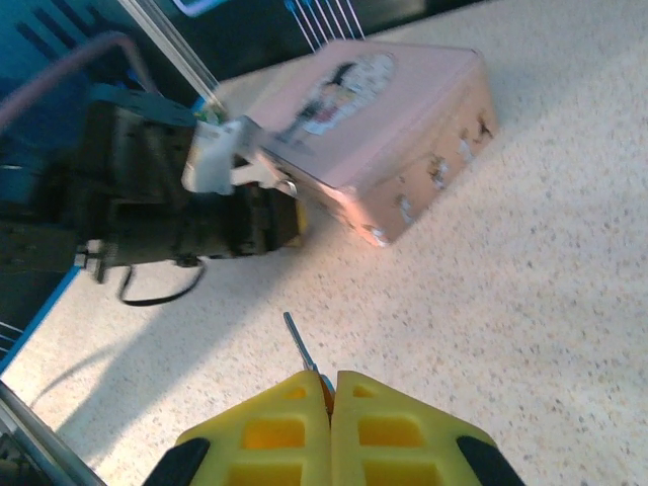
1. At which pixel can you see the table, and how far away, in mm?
[527, 233], 312 mm
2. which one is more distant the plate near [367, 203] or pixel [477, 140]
No plate in this image.
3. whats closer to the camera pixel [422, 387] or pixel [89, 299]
Pixel [422, 387].
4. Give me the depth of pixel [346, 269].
385 mm.
